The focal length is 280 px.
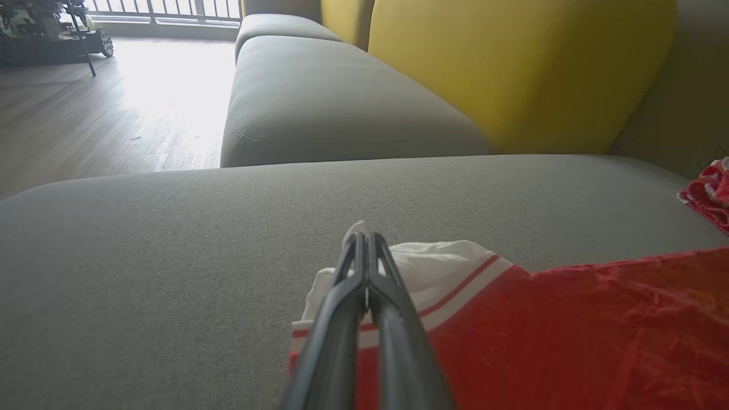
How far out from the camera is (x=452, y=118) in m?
0.634

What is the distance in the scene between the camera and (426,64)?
904mm

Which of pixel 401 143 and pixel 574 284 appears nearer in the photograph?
pixel 574 284

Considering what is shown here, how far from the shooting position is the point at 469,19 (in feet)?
2.333

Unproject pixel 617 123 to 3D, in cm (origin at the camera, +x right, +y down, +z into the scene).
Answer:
(60.0, -22.2, 63.6)

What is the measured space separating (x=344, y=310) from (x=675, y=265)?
34.0 cm

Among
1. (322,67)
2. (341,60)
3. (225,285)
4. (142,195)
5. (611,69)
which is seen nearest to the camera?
(225,285)

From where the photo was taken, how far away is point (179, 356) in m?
0.150

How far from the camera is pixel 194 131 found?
1198 mm

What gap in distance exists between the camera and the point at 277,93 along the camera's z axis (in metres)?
0.592

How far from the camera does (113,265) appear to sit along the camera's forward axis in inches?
7.65

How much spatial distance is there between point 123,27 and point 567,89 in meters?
3.838

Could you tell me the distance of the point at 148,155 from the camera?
3.303 ft

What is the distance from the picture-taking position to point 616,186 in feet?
1.248

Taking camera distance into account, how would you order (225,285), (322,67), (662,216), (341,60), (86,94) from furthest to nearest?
1. (86,94)
2. (341,60)
3. (322,67)
4. (662,216)
5. (225,285)

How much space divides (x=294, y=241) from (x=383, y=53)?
48.61 inches

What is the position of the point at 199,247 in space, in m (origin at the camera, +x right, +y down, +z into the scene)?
(-0.129, 0.023, 0.214)

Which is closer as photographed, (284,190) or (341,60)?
(284,190)

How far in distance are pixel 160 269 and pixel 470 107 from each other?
0.751 meters

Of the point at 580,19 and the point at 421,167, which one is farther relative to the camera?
the point at 580,19

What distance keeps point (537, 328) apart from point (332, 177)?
0.241 metres

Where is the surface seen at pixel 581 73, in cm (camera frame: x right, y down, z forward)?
(43.3, -28.7, 53.6)

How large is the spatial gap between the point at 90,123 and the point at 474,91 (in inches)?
60.58
